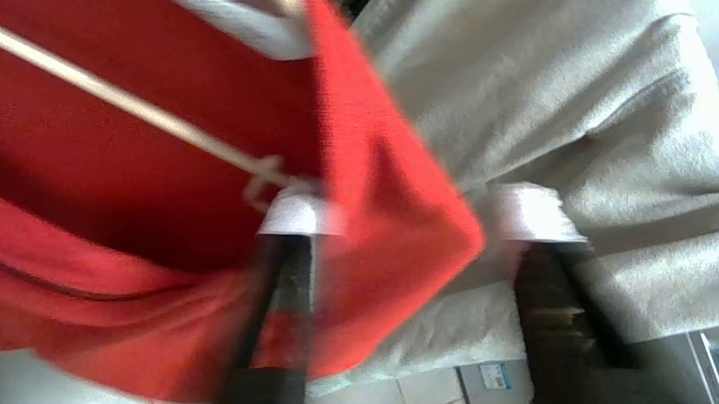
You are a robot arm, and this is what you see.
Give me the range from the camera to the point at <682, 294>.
About 32.1 cm.
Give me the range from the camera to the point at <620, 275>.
About 34.7 cm.
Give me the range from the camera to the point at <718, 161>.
About 30.9 cm.
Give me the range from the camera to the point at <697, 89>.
About 30.8 cm.
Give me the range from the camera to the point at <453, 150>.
About 45.8 cm.
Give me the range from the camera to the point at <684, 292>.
About 32.1 cm.
